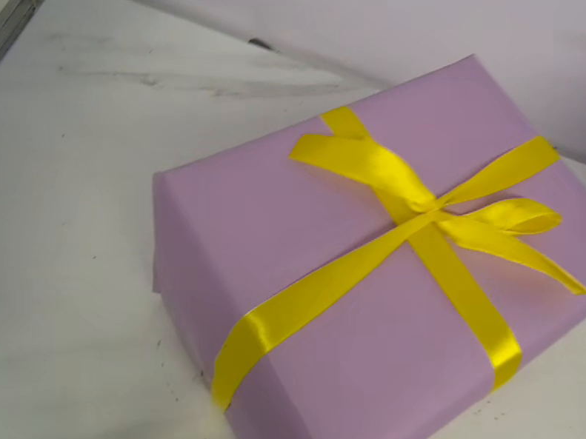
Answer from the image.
How far from the camera would you say the large lilac box at pixel column 273, row 232 is, in meters?
Roughly 0.246 meters from the viewpoint.

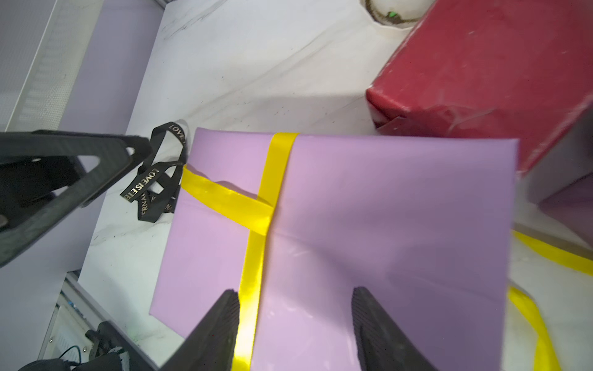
How far from the camera would you say the spot at column 463, row 44 is, in meters?
Roughly 0.170 meters from the viewpoint.

